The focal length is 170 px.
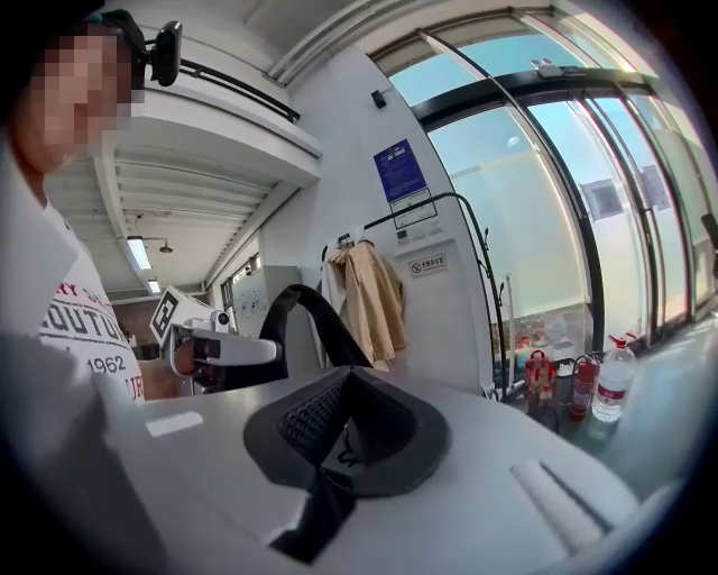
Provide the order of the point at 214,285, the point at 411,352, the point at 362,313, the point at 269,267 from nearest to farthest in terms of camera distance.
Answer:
the point at 362,313 < the point at 411,352 < the point at 269,267 < the point at 214,285

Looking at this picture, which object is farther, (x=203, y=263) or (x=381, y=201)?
(x=203, y=263)

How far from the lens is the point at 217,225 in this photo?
2.055 meters

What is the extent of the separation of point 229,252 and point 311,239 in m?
2.211

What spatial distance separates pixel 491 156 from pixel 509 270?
960 millimetres

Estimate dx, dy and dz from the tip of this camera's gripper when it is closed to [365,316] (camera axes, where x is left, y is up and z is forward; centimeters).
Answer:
(-4.1, -10.4, 73.9)

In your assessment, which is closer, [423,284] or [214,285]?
[423,284]

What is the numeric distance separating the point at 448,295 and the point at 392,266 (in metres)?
0.444

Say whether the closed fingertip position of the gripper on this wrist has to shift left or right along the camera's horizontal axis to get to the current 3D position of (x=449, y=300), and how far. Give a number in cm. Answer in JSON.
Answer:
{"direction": "right", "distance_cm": 60.0}

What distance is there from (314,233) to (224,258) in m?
2.569

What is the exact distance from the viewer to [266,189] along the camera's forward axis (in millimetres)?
1771

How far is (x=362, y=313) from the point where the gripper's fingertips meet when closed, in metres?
0.737

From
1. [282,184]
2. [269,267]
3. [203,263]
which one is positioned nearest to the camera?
[269,267]

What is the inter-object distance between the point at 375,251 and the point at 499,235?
3.279 ft

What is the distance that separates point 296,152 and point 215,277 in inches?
152.41

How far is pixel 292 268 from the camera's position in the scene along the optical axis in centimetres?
165.7

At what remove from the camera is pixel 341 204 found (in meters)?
1.392

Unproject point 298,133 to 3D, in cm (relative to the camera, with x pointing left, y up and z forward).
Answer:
(57.3, 146.5, 125.9)

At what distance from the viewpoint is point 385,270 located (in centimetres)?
110.3

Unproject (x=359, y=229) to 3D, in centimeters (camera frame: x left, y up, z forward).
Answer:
(-0.7, 35.8, 106.2)

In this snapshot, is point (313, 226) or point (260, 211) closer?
point (313, 226)

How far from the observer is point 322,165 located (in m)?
1.496

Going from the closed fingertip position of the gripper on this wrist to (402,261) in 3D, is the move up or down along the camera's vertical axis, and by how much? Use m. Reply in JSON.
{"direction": "up", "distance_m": 0.226}

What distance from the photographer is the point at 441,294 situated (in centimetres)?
105.2

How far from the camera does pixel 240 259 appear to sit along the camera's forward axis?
9.447 feet

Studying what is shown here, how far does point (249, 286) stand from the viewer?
4.953 ft

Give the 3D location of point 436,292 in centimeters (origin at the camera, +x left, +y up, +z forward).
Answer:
(-52.3, -4.9, 106.9)
